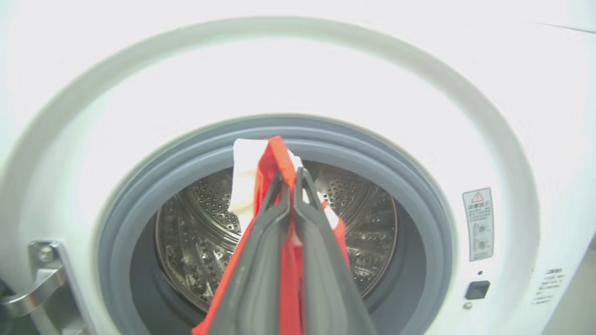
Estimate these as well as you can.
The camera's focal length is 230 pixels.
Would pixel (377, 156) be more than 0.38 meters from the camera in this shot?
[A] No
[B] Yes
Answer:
A
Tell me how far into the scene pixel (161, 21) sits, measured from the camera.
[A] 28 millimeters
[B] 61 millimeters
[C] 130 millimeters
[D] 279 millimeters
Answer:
C
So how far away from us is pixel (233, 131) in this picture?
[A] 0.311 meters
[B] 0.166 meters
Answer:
B
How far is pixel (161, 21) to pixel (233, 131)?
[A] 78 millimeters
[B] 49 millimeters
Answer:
A
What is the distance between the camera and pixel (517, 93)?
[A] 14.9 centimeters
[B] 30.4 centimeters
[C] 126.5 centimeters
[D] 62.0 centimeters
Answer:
A
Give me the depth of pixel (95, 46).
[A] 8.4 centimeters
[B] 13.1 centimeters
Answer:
B
